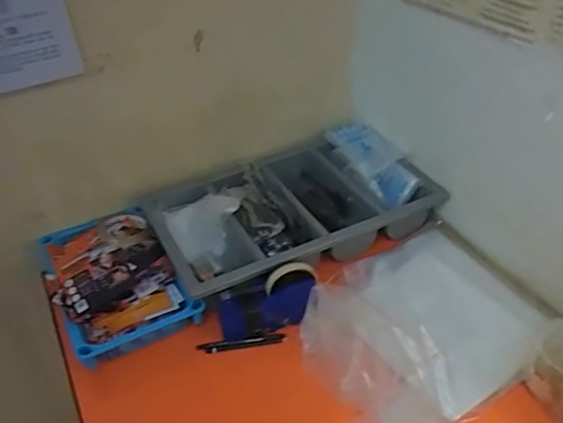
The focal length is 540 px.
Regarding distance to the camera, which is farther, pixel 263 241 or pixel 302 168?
pixel 302 168

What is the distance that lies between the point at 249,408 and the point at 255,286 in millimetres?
178

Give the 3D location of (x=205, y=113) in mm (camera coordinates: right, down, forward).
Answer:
(-148, -190, 1046)

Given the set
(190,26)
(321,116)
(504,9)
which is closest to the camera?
(504,9)

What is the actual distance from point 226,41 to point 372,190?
0.382m

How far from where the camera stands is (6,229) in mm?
971

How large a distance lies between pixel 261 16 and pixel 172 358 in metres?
0.565

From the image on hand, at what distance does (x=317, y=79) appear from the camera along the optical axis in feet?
3.655

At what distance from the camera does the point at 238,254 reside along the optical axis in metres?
0.977

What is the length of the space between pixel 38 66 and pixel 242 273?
463 mm

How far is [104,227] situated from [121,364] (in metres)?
0.299

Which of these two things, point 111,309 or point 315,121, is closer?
point 111,309

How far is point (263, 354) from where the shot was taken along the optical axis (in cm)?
84.0

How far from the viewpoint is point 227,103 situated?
105.1 centimetres

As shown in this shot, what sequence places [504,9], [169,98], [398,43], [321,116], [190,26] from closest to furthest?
1. [504,9]
2. [190,26]
3. [169,98]
4. [398,43]
5. [321,116]

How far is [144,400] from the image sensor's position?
31.42 inches

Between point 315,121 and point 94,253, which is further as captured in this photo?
point 315,121

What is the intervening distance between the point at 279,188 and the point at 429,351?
1.355 feet

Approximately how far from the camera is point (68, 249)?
3.199ft

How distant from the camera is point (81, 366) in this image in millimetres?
805

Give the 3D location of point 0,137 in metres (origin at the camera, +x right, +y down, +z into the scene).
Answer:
(-0.469, -0.123, 0.902)

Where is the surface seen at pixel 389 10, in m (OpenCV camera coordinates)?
(0.207, -0.386, 1.041)

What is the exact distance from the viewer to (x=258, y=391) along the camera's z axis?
2.650ft
